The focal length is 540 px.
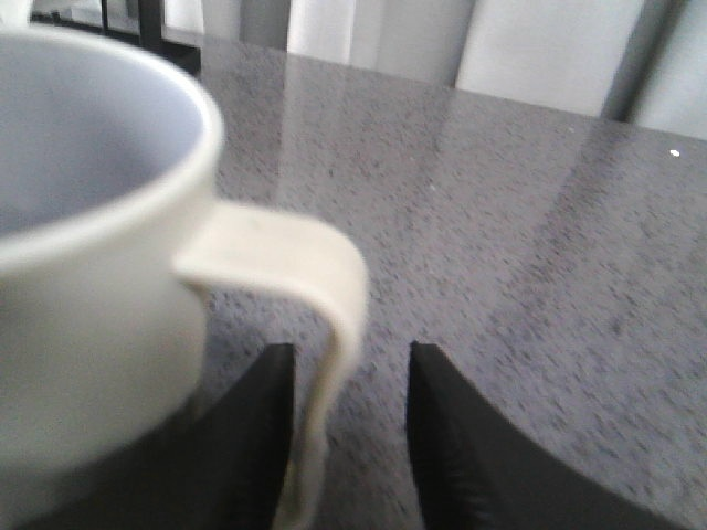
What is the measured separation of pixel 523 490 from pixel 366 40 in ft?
1.303

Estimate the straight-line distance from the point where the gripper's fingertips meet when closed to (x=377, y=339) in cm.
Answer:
6.9

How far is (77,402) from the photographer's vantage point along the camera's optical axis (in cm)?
6.9

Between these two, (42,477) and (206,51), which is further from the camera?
(206,51)

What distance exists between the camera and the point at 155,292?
0.070 metres

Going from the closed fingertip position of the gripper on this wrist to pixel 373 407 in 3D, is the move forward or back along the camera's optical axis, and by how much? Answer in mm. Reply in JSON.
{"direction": "forward", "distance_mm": 45}

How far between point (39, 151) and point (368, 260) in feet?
0.432

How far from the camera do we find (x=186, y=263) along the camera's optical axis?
71 mm

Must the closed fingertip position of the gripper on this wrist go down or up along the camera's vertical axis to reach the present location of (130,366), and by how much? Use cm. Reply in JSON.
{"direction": "up", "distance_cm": 1.7}

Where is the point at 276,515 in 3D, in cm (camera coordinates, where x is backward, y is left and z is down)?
(-9.2, 1.2, 4.4)

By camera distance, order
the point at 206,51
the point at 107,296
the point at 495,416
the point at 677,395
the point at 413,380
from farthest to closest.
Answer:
1. the point at 206,51
2. the point at 677,395
3. the point at 413,380
4. the point at 495,416
5. the point at 107,296

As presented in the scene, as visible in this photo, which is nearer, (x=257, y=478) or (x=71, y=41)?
(x=257, y=478)

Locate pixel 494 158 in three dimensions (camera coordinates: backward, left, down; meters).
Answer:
(-0.320, -0.085, -0.055)

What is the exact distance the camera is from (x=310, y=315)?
0.623 feet

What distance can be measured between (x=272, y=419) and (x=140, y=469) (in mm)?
22

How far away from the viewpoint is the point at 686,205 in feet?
1.005

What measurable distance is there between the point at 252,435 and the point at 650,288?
20.9 centimetres

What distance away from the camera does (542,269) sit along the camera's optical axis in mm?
234

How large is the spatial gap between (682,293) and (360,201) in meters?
0.145

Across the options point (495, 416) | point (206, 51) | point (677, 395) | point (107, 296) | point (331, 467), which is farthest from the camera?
point (206, 51)

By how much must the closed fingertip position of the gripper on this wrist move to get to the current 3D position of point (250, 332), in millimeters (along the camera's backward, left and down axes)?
(-63, 36, -5)

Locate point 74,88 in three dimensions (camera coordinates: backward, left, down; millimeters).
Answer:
(-105, 53, -31)

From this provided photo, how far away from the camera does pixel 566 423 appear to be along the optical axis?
6.65 inches

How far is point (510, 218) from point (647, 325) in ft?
0.256

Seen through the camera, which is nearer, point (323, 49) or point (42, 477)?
point (42, 477)

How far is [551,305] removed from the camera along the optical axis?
0.215m

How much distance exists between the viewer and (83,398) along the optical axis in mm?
69
